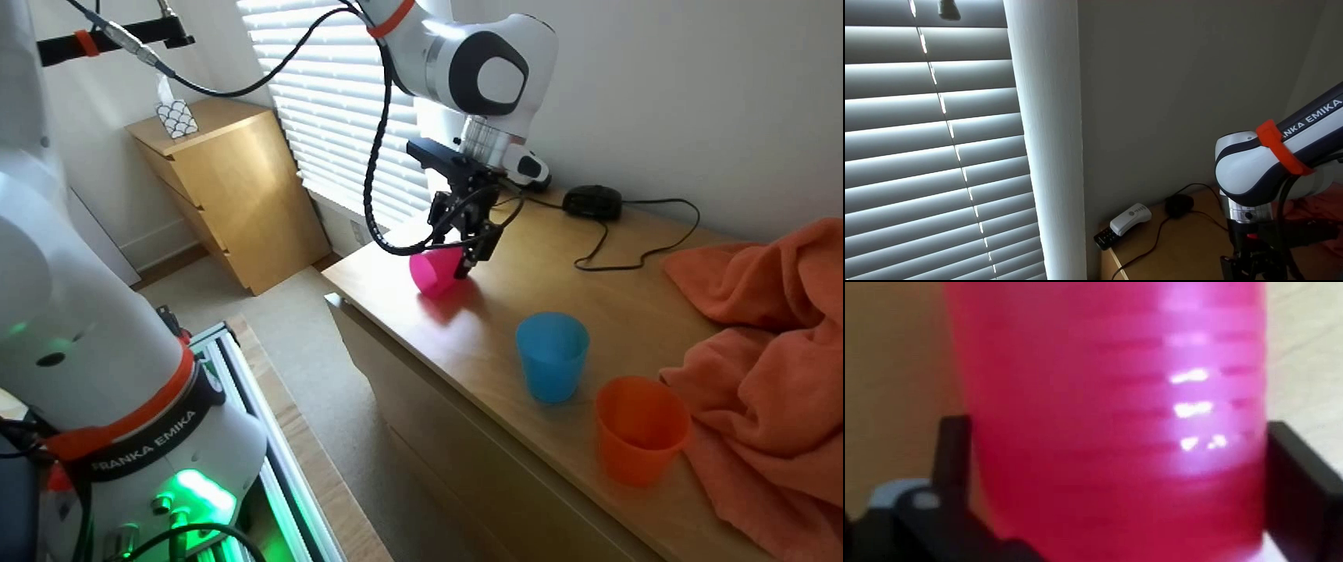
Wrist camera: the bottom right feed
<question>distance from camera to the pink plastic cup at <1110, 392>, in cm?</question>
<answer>13.5 cm</answer>
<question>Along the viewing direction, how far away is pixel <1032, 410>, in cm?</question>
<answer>13.9 cm</answer>
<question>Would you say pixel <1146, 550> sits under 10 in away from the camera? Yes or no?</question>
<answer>Yes</answer>
